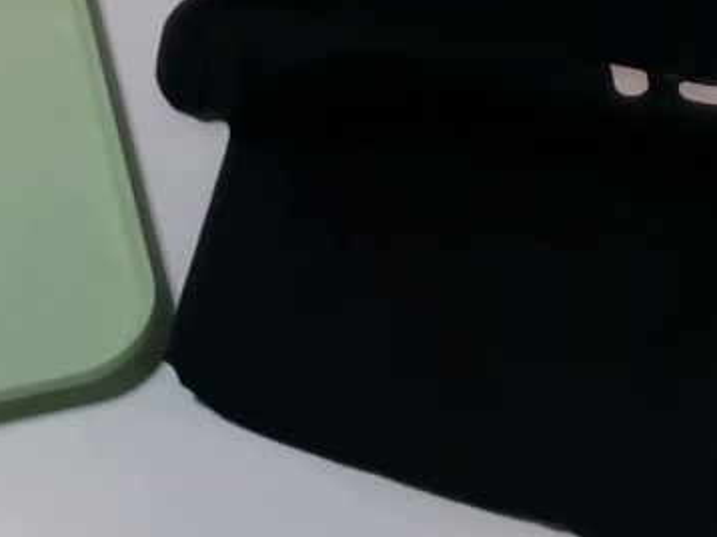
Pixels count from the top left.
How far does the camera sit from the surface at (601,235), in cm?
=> About 43 centimeters.
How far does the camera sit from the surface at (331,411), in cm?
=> About 40 centimeters.
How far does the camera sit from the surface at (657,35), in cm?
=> About 48 centimeters.
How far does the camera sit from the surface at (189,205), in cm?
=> About 43 centimeters.
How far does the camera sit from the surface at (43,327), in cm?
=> About 40 centimeters.
